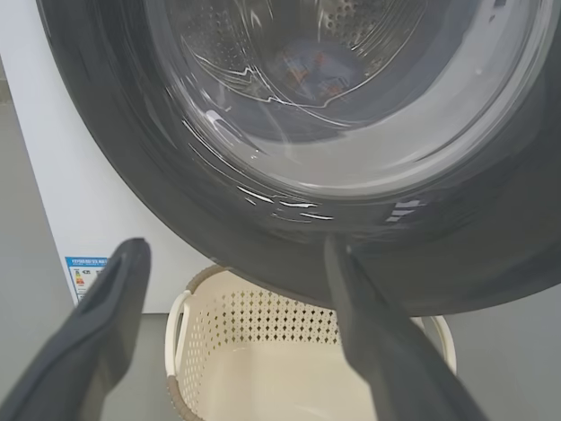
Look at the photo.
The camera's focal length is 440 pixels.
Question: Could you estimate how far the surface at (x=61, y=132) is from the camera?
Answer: 44 centimetres

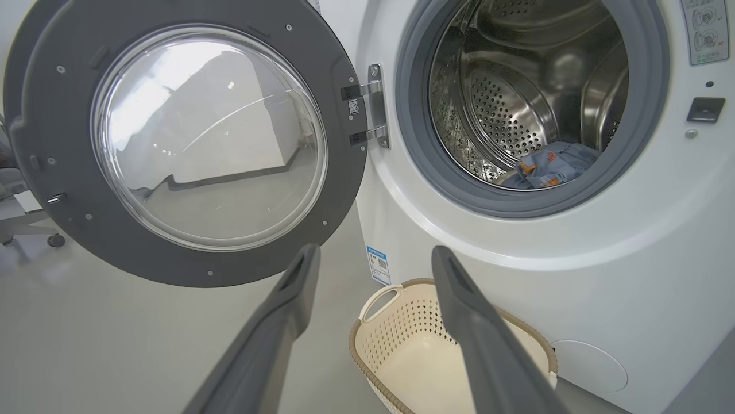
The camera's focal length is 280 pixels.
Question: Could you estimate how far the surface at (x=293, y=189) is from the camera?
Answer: 46 centimetres

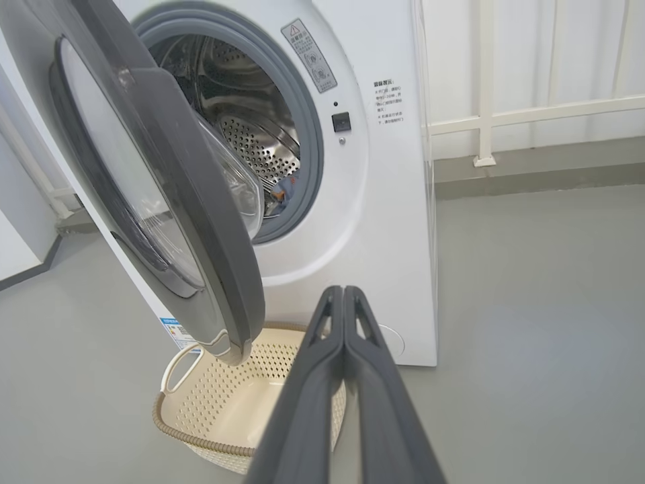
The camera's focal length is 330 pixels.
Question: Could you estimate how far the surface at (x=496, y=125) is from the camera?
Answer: 111 centimetres

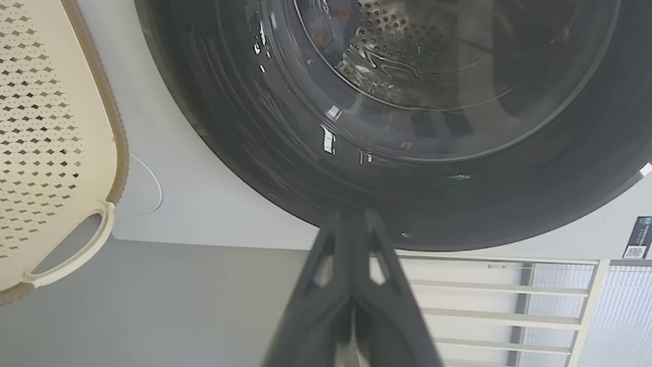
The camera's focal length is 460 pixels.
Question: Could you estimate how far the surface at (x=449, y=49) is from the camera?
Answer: 42 centimetres

